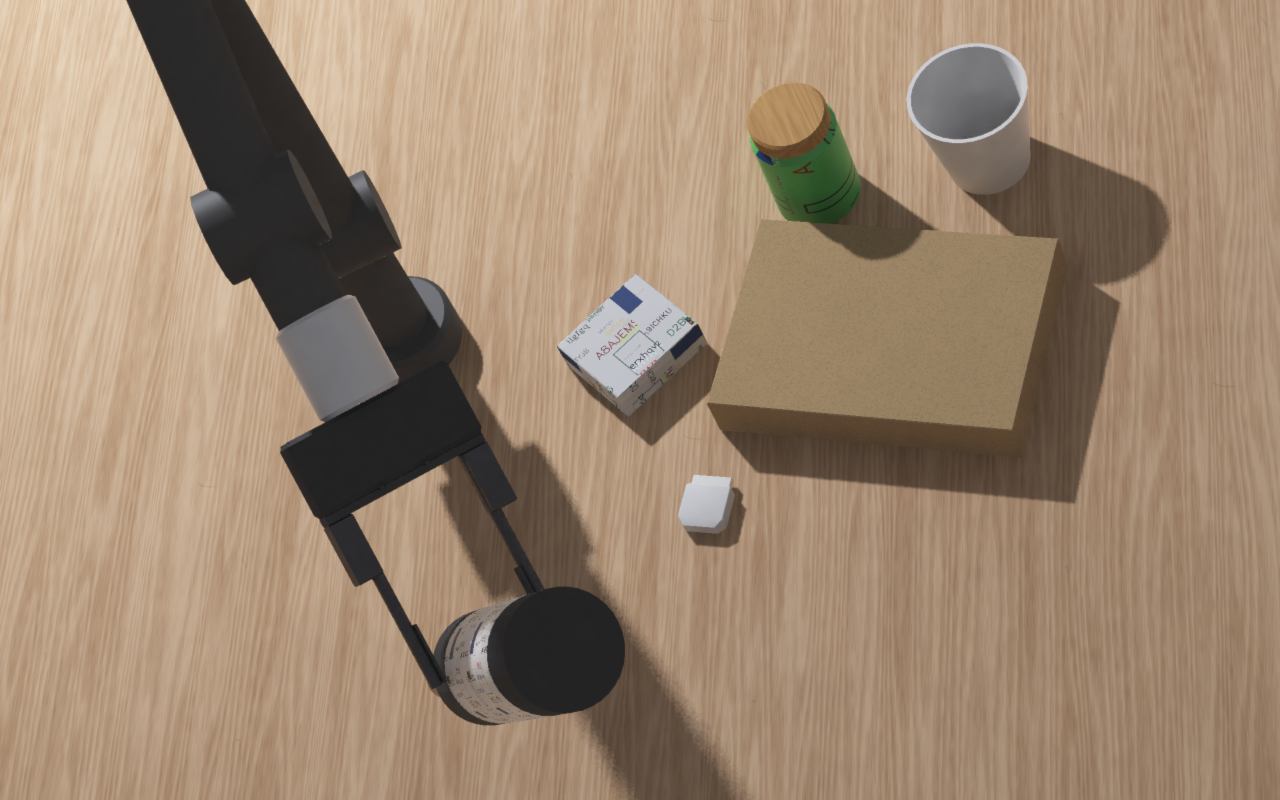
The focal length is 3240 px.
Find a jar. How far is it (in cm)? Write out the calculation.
Location: (803, 154)
Edge pixels: (762, 172), (843, 138)
Size in the image = √((843 - 762)² + (172 - 138)²) = 88 px
Physical size ≈ 6.4 cm
Distance from the camera = focal length × physical size / size in the image = 3240 × 6.4 / 88 = 235.6 cm
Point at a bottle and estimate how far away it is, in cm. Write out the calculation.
Location: (530, 657)
Edge pixels: (513, 599), (537, 718)
Size in the image = √((537 - 513)² + (718 - 599)²) = 121 px
Physical size ≈ 7.3 cm
Distance from the camera = focal length × physical size / size in the image = 3240 × 7.3 / 121 = 195.5 cm
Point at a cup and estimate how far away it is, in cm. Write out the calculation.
Location: (974, 115)
Edge pixels: (965, 44), (971, 192)
Size in the image = √((971 - 965)² + (192 - 44)²) = 148 px
Physical size ≈ 10.9 cm
Distance from the camera = focal length × physical size / size in the image = 3240 × 10.9 / 148 = 238.6 cm
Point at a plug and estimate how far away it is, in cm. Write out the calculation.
Location: (707, 504)
Edge pixels: (683, 498), (730, 509)
Size in the image = √((730 - 683)² + (509 - 498)²) = 48 px
Physical size ≈ 3.6 cm
Distance from the camera = focal length × physical size / size in the image = 3240 × 3.6 / 48 = 243.0 cm
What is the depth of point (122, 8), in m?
2.758
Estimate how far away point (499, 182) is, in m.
2.542
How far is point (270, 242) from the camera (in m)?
2.056
